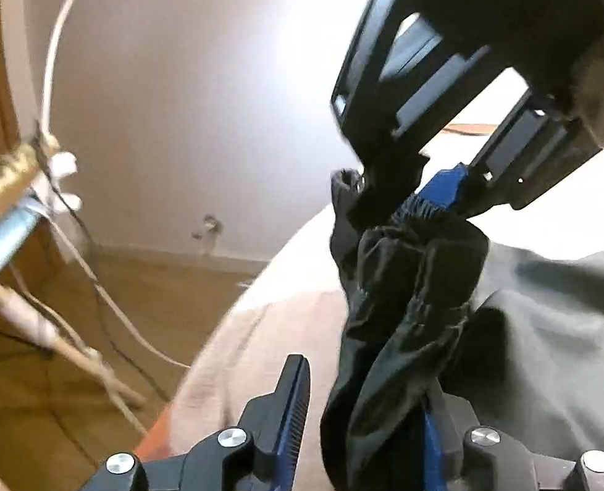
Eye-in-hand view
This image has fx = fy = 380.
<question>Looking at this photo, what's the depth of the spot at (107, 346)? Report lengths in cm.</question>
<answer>approx. 79.1 cm</answer>
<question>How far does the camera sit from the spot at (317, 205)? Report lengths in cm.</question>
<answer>approx. 74.8 cm</answer>
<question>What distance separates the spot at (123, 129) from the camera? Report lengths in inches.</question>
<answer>approx. 34.0 in</answer>
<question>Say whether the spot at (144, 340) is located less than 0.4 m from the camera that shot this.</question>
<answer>no</answer>
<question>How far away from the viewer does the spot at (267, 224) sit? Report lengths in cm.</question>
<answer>approx. 82.5 cm</answer>
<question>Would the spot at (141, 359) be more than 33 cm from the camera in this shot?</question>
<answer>yes</answer>
